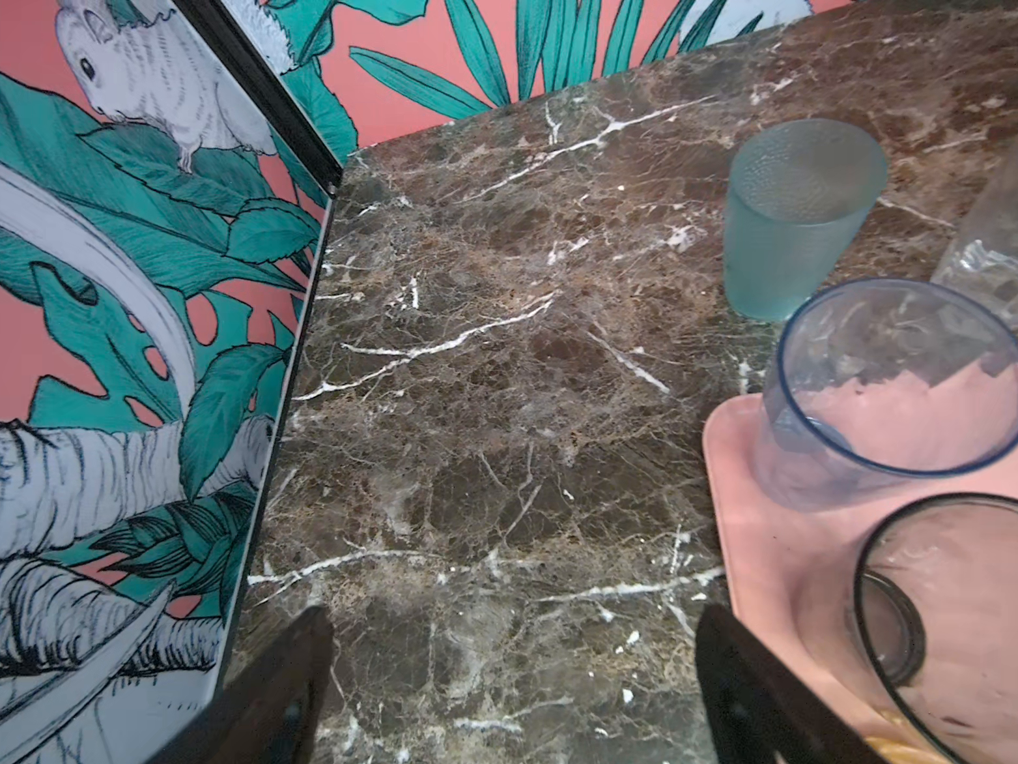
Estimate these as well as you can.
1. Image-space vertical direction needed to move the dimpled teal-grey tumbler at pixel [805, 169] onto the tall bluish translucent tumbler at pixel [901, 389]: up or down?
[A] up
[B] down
[B]
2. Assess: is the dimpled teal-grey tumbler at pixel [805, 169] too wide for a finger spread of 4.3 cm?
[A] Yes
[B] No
[A]
